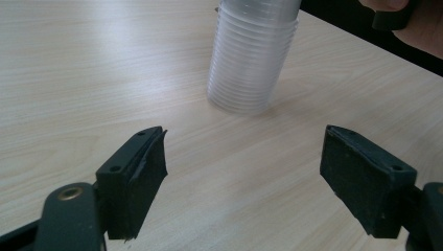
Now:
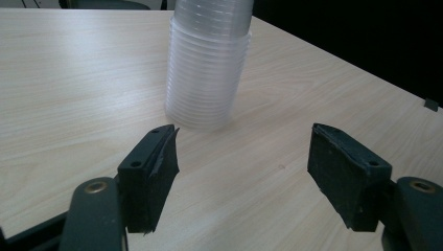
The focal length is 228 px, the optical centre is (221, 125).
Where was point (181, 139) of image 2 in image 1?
[220, 123]
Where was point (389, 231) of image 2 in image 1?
on the gripper
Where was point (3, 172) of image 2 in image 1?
[70, 142]
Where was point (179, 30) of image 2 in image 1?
[227, 14]
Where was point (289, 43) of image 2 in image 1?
[327, 32]
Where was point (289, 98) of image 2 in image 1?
[328, 88]
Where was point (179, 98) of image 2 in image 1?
[221, 83]
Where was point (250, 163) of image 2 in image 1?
[289, 149]
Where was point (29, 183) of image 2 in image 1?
[91, 154]
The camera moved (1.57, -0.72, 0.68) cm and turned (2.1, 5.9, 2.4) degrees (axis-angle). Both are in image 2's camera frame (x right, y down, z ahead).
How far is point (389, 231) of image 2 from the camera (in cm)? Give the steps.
Match in image 1: it moves with the camera, so can't triangulate
Depth by eye ≈ 6.5 cm
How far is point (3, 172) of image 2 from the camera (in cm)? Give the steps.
Match in image 1: (70, 142)
Lens distortion: small
Corrected for the turn = (70, 142) rotated by (-2.1, -5.9, -2.4) degrees = (34, 159)
Disparity in x = 34 − 3 = 31 px
Pixels from centre = 34 − 221 = -187 px
Depth = (focal length × move right − pixels from centre × move ahead) ÷ disparity = (228 × 1.57 − (-187) × 0.68) ÷ 31 = (357.96 − (-127.16)) ÷ 31 = 485.12 ÷ 31 = 15.6 cm
